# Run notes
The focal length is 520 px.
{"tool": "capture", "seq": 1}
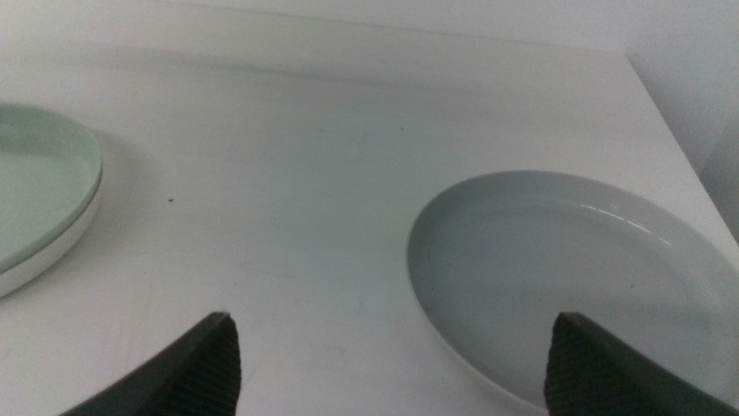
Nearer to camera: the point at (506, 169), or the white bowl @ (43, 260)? the white bowl @ (43, 260)
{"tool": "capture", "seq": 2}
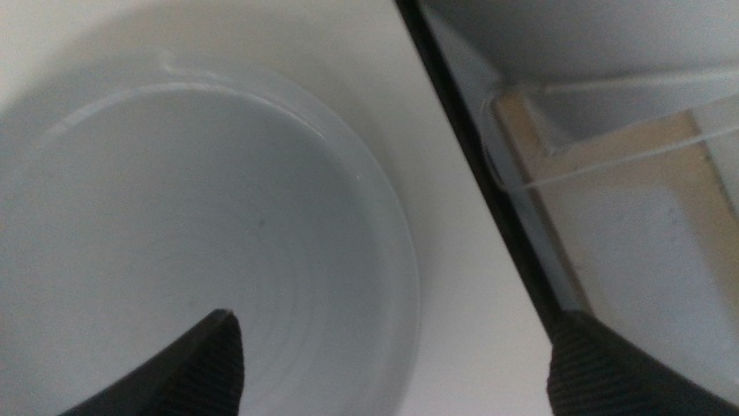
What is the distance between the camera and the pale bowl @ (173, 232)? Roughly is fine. 21 cm
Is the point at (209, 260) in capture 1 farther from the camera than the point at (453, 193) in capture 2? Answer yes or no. yes
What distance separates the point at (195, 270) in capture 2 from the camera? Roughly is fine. 21 cm
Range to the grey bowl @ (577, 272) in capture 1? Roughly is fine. 31 cm
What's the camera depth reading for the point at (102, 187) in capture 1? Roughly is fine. 35 cm
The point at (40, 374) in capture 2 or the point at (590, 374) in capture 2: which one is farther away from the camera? the point at (40, 374) in capture 2
